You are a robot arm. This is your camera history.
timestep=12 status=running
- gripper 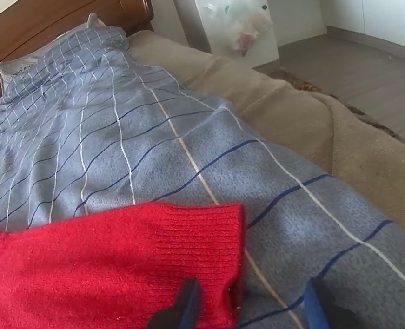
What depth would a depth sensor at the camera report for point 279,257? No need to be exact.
132 mm.
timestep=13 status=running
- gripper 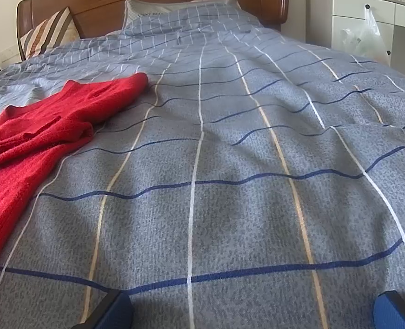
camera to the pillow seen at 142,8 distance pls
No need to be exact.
1431 mm.
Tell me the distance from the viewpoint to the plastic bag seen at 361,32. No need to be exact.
1283 mm.
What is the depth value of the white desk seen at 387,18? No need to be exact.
1237 mm.
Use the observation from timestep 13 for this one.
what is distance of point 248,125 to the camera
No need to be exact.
204 mm.
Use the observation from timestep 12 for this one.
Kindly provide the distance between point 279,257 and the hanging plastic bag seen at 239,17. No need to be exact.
1521 mm.
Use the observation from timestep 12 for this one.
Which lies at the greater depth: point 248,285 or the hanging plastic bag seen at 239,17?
The hanging plastic bag seen at 239,17.
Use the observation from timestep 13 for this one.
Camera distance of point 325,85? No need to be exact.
248 mm.
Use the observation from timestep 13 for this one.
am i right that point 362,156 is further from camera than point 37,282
Yes.
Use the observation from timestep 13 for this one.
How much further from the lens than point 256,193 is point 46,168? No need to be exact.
42 mm.
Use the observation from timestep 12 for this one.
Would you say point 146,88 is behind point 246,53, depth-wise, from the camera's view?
No.
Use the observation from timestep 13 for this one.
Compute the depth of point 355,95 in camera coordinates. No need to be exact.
212 mm.
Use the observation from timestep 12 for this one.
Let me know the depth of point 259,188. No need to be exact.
164 mm.
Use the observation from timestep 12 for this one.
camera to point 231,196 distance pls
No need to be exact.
167 mm.
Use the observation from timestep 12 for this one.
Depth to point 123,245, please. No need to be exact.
166 mm.
